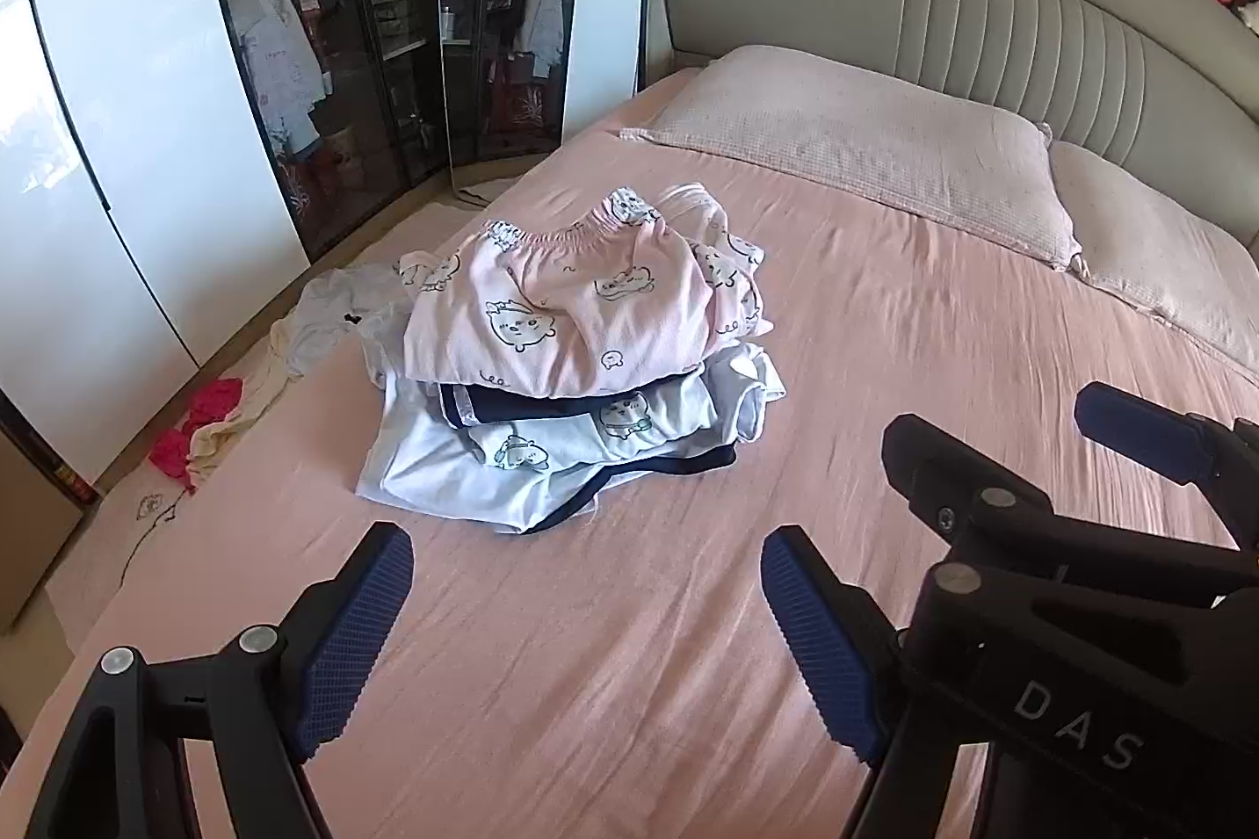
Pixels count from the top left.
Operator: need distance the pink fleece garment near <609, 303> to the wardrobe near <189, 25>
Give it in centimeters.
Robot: I get 116.8 centimeters.
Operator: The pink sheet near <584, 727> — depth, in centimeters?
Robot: About 26.0 centimeters.
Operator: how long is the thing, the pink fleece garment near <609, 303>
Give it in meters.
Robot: About 0.213 meters, I think.
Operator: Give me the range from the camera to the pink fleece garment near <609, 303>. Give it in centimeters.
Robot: About 31.5 centimeters from the camera.
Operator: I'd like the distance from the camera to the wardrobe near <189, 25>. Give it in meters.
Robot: That's 0.715 meters.
